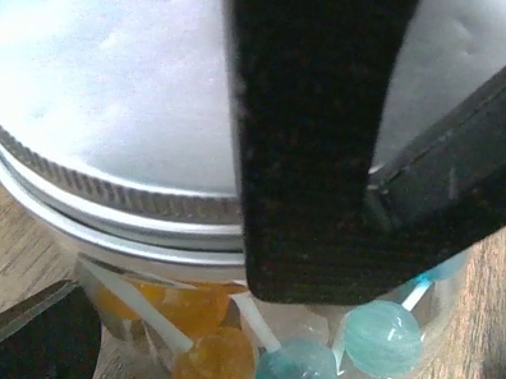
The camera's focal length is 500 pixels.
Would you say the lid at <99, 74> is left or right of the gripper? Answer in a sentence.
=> Pretty sure it's left.
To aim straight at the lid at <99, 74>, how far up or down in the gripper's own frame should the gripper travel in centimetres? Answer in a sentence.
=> Move 5.0 centimeters up.
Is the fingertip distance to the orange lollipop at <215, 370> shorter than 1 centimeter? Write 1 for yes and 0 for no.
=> 0
